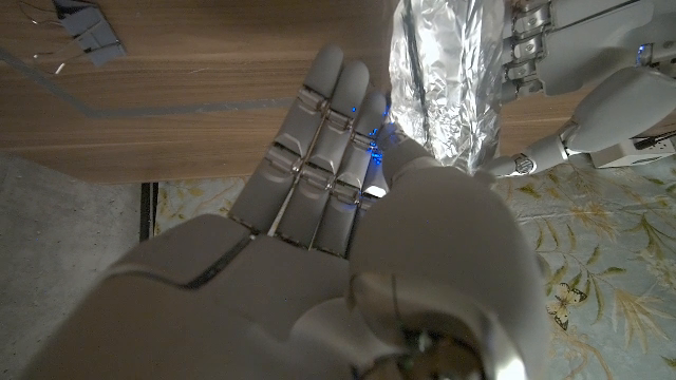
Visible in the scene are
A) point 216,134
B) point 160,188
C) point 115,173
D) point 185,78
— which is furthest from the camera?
point 160,188

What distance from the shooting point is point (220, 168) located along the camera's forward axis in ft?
1.794

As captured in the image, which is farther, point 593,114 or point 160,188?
point 160,188

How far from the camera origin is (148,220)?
59.3cm

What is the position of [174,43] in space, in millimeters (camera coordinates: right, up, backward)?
(-190, 162, -266)

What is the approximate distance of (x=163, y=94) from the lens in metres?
0.331

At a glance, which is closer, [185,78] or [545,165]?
[545,165]

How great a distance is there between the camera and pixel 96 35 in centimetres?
23.4

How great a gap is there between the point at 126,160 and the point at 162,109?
0.219m

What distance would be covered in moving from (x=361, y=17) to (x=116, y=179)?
0.650m

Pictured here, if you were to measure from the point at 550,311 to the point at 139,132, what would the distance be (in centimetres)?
81.4

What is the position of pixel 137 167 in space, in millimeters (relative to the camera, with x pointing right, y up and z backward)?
(-445, 62, -511)

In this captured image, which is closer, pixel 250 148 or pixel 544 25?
pixel 544 25

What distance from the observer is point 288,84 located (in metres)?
0.335

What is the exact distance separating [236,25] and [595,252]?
0.747 meters

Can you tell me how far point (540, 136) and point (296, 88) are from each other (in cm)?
55.7

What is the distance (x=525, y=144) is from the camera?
1.857 feet

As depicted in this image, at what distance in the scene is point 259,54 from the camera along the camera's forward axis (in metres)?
0.286

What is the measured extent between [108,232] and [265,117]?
1.807 ft

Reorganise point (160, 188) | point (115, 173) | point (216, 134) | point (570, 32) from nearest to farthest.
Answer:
1. point (570, 32)
2. point (216, 134)
3. point (115, 173)
4. point (160, 188)

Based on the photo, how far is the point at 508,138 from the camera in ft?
1.752

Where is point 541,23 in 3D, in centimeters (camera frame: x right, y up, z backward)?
(13.8, 11.2, -16.3)

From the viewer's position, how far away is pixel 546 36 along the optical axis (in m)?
0.169
